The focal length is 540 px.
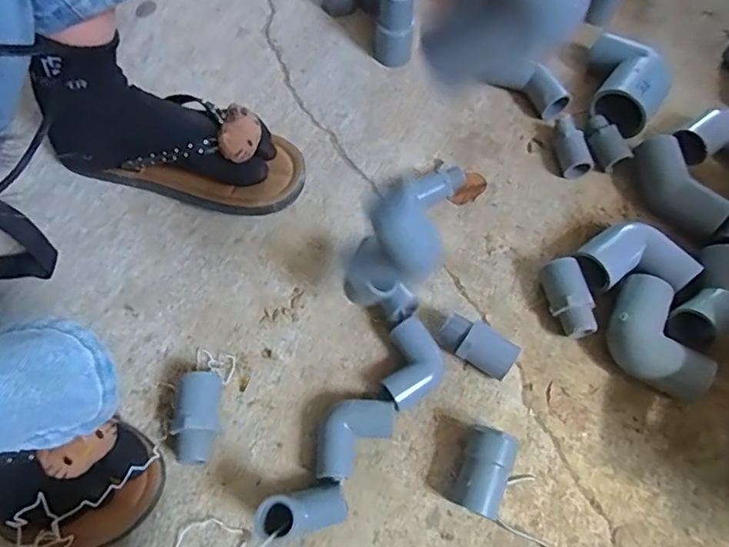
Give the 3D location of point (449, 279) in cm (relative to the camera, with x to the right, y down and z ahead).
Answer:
(7.6, 0.5, 48.1)

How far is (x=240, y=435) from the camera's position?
419mm

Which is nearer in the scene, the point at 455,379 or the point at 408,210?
the point at 408,210

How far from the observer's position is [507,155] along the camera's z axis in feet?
1.784

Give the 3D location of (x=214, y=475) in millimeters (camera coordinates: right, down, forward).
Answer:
(-113, 153, 407)

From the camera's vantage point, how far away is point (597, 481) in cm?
41.3

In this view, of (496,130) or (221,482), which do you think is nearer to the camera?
(221,482)

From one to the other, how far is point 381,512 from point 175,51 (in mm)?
509

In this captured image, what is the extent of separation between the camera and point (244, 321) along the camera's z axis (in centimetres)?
46.0

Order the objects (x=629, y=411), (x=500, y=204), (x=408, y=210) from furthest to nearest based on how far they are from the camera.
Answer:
(x=500, y=204)
(x=629, y=411)
(x=408, y=210)

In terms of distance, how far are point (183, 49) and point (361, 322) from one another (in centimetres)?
36.9

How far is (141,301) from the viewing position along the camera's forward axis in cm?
47.0

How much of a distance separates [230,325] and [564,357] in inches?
11.22

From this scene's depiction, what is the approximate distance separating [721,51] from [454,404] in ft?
1.744

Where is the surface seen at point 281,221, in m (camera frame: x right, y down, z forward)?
(-0.077, -0.048, 0.501)

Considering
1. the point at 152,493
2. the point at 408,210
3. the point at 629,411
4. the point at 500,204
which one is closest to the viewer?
the point at 408,210

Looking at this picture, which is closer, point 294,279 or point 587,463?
point 587,463

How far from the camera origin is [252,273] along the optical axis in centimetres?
48.0

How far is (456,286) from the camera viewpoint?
48.0cm

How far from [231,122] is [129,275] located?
0.164 m

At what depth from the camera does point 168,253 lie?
487mm

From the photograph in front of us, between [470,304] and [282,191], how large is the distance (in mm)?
191

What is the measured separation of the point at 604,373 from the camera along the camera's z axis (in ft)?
1.479
